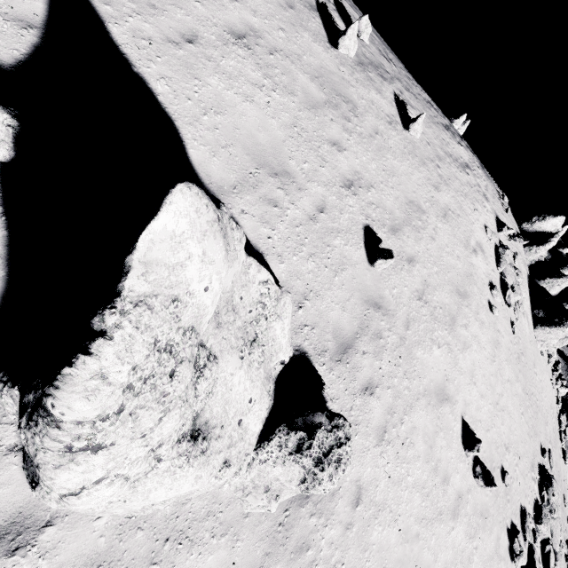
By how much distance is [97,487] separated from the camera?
2.04 m

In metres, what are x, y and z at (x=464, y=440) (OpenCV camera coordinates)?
(5.68, 4.93, 8.93)

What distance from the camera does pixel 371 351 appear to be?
22.2ft

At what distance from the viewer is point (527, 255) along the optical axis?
21.3m

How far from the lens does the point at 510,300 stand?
14.5 m

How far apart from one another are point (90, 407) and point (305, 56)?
9.25 metres

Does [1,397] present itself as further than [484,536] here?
No

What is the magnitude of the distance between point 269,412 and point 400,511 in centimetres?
459

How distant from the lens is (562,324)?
19.0 m

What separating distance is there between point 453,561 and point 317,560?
5186 mm

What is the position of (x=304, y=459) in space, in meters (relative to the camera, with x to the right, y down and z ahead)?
(0.31, 2.64, 4.27)

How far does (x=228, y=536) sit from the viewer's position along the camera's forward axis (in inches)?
157

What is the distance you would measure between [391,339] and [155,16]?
8364mm

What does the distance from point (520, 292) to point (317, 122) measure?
15201 mm

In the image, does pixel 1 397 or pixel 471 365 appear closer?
pixel 1 397

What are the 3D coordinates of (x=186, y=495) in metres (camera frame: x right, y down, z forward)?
(-1.26, 2.74, 3.68)

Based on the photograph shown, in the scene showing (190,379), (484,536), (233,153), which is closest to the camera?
(190,379)

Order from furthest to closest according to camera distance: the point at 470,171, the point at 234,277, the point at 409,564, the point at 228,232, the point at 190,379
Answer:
the point at 470,171 → the point at 409,564 → the point at 234,277 → the point at 228,232 → the point at 190,379

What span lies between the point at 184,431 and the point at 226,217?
2.33 metres

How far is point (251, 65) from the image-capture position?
6266 millimetres

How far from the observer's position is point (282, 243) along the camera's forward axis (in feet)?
18.8

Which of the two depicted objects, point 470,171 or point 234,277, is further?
point 470,171

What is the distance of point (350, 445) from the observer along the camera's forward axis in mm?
4754
